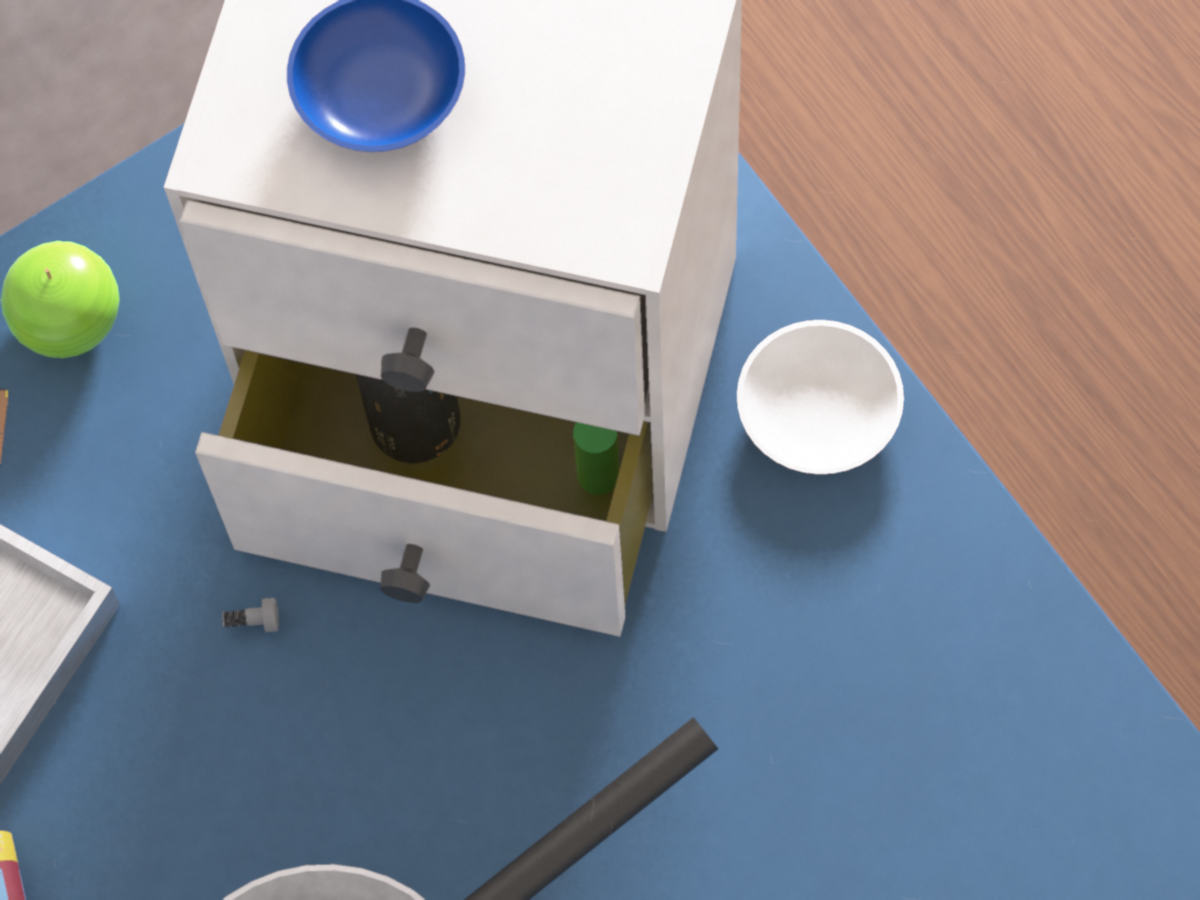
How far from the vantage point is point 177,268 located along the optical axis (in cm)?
190.4

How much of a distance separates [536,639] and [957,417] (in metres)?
0.920

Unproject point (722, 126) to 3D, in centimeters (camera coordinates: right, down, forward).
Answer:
(6.3, -16.7, 165.0)

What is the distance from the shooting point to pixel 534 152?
1.553 m

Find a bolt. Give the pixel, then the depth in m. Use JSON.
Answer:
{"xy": [254, 616], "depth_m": 1.807}

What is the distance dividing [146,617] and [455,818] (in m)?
0.215

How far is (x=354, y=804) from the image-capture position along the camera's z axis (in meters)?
1.780

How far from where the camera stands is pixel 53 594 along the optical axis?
1827mm

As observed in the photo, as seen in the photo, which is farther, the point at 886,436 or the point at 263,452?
the point at 886,436

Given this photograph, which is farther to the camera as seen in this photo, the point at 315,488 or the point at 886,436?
the point at 886,436

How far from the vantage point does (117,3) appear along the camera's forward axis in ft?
7.420

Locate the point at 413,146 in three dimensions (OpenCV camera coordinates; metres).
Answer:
(-0.091, -0.148, 1.556)

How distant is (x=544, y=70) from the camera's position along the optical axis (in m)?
1.569

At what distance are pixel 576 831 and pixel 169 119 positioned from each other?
0.956 meters

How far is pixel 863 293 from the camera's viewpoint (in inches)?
106.40

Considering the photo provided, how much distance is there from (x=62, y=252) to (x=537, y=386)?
0.355 m

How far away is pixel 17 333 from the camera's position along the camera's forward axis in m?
1.849

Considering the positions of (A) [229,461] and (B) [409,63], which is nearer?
(B) [409,63]

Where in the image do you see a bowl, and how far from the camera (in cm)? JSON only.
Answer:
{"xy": [375, 73], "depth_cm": 156.7}
